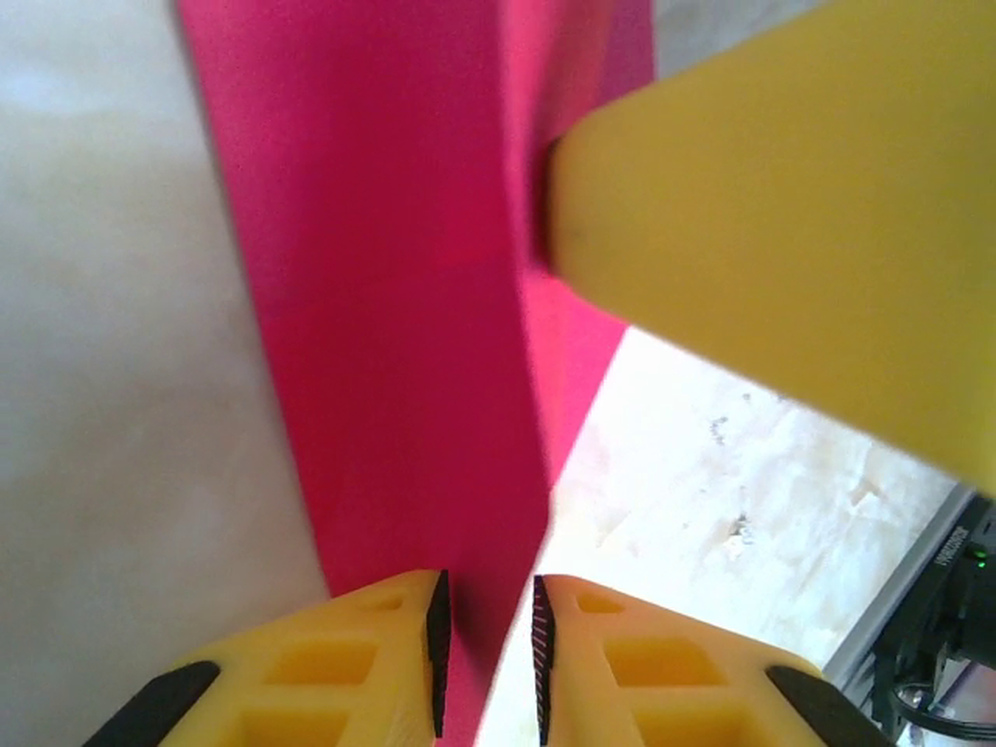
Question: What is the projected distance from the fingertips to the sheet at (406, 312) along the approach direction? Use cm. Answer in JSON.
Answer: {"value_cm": 1.2}

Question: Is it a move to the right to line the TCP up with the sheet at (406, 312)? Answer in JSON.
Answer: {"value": false}

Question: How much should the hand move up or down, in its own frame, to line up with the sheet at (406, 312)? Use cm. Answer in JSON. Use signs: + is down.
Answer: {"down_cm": -4.3}

